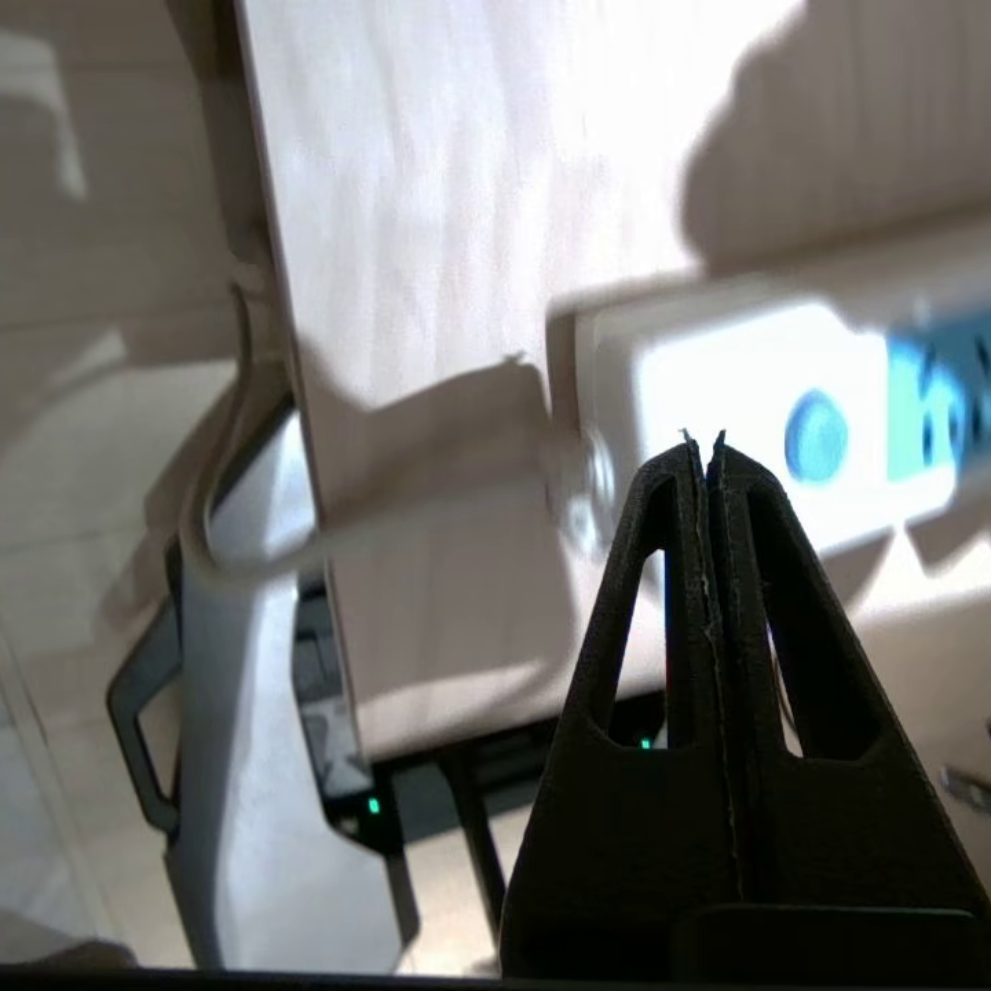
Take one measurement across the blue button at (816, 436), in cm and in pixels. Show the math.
Real span ~ 1.9 cm
Edges: (816, 387), (816, 485)
Span in pixels = 485 - 387 = 98 px
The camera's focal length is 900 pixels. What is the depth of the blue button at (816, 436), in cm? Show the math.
Distance from the camera = focal length * real span / span in pixels = 900 * 1.9 / 98 = 17.4 cm
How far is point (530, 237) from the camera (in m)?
0.172
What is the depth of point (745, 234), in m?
0.190
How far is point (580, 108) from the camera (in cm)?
16.7
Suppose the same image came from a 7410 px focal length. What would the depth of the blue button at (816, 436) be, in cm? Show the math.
Distance from the camera = focal length * real span / span in pixels = 7410 * 1.9 / 98 = 143.7 cm
